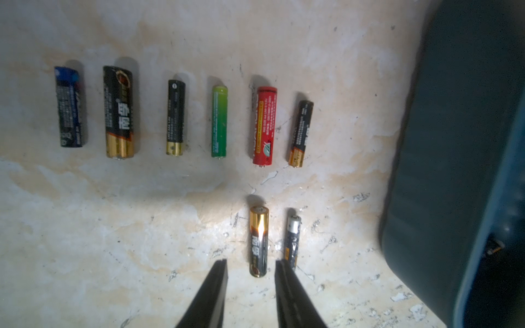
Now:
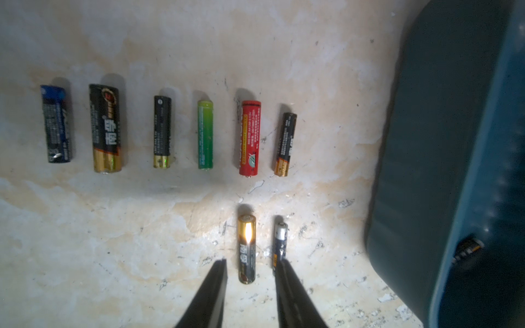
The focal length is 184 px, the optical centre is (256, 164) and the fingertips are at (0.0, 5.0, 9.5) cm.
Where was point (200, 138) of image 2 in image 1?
[214, 124]
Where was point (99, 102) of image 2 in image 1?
[113, 85]
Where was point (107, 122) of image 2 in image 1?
[120, 105]
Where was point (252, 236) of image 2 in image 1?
[264, 228]
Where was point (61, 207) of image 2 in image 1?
[72, 193]
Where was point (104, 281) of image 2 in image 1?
[114, 270]
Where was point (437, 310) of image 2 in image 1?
[462, 311]
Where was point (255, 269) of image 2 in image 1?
[266, 263]
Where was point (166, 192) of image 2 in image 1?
[178, 181]
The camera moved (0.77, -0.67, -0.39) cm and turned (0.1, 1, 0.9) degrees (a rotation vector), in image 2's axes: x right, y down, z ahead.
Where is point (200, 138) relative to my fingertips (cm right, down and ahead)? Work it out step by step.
Match in image 1: (214, 124)
Lens distortion: small, but non-square pixels can throw off triangulation
Depth ≈ 12.1 cm
Right of the camera = (x - centre x) × depth / focal length = (200 - 256) × 12.1 / 184 = -3.7 cm
Down from the camera = (y - centre y) × depth / focal length = (138 - 164) × 12.1 / 184 = -1.7 cm
Offset = (right, down, depth) - fingertips = (-3.7, -1.7, 12.1) - (0.0, 5.0, 9.5) = (-3.7, -6.7, 2.6) cm
Between the fingers? no
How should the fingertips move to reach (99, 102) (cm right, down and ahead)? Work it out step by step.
Match in image 1: (113, 85)
Lens distortion: small
With the camera's turn undone = (113, 85) rotated by (-0.1, -1, -0.9) degrees = (107, 87)
Shift in y = 87 - 102 = -15 px
Pixels from centre = 87 - 164 = -77 px
Depth = (focal length × move down - pixels from centre × move ahead) / shift = (184 × (-0.67) - (-77) × (-0.39)) / (-15) = (-123.28 - 30.03) / (-15) = -153.31 / (-15) = 10.2 cm
Right of the camera ≈ -8.7 cm
Down from the camera ≈ -3.2 cm
Offset = (right, down, depth) - fingertips = (-8.7, -3.2, 10.2) - (0.0, 5.0, 9.5) = (-8.7, -8.2, 0.7) cm
Between the fingers? no
